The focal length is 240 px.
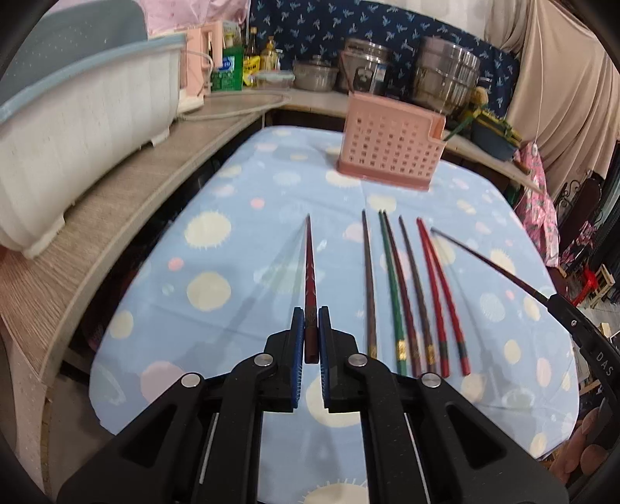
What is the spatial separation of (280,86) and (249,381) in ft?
3.032

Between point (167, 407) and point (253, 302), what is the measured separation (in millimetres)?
183

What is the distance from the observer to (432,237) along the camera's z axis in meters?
0.323

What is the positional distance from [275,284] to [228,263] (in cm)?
6.0

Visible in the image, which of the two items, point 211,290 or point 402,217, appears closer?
point 211,290

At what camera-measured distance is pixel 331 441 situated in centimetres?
14.6

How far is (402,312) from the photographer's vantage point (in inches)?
9.27

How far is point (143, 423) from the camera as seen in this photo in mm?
38

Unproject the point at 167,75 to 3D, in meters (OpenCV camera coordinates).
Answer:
(-0.217, -0.266, 0.235)

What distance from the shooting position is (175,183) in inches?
10.22

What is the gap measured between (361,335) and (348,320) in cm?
2.0

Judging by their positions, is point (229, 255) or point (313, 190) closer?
point (229, 255)

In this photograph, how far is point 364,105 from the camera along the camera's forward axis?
0.316 m

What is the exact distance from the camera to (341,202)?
0.349m

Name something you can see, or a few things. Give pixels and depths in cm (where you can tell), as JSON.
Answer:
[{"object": "dark red chopstick", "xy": [310, 271]}, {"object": "tablecloth", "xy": [216, 248], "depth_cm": 26.7}]

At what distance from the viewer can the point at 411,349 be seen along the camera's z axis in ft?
0.674

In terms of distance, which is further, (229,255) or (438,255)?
(438,255)

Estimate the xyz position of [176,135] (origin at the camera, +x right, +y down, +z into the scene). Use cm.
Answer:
(-24.2, -21.0, 34.5)
